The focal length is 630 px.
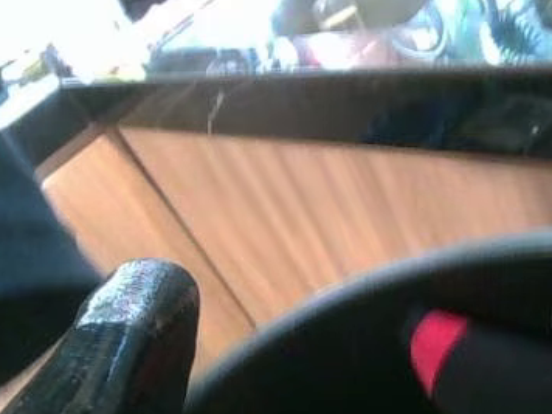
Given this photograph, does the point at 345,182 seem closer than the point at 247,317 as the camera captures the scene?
Yes

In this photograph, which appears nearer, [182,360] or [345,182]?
[182,360]

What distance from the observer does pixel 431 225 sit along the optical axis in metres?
0.72

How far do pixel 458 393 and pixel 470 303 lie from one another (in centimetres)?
3.3

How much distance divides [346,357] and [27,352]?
12.5 cm

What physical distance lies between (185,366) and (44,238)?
16.9 cm

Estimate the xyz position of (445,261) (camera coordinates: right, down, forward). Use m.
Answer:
(0.062, 0.020, 0.226)

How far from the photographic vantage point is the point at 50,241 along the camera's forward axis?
245 millimetres

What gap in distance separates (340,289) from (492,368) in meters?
0.06

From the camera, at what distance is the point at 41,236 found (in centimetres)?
24.3

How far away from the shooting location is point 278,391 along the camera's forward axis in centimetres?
25.3

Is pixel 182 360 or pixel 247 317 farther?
pixel 247 317

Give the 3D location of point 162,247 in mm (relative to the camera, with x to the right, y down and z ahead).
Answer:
(-227, 82, 1294)

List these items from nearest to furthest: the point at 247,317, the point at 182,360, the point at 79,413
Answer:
the point at 79,413, the point at 182,360, the point at 247,317

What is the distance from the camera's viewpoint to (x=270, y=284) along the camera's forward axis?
3.650ft

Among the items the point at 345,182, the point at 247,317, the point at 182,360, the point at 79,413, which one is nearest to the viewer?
the point at 79,413

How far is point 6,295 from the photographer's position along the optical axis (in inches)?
8.97

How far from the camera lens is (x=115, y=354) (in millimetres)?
72

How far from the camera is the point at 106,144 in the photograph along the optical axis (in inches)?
47.84

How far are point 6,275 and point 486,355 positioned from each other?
17.1cm

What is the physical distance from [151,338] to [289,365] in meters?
0.18

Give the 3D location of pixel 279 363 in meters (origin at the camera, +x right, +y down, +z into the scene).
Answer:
(0.002, 0.062, 0.248)

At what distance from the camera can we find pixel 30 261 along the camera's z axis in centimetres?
23.5
